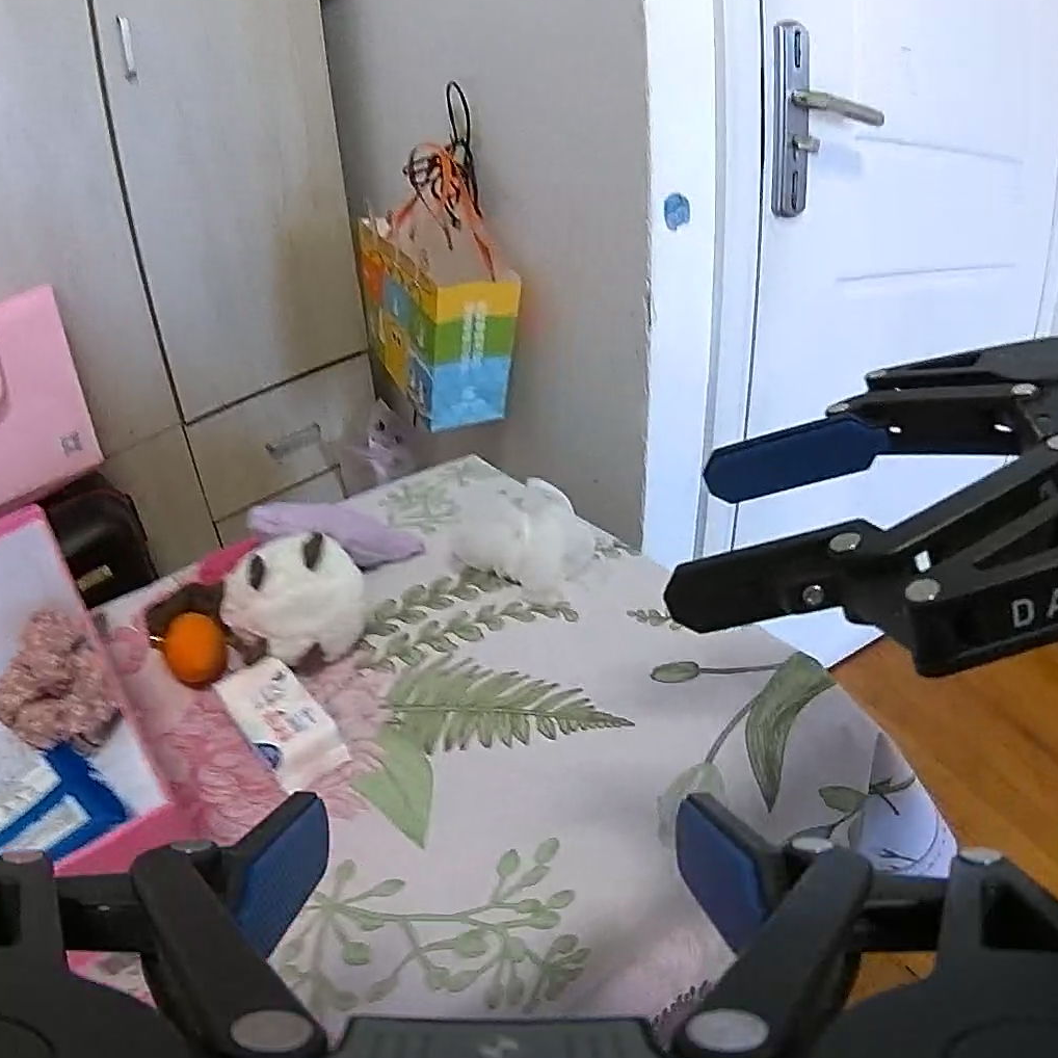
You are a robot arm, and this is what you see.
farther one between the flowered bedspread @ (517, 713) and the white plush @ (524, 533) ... the white plush
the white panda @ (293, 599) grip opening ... 81 mm
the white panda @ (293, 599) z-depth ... 419 mm
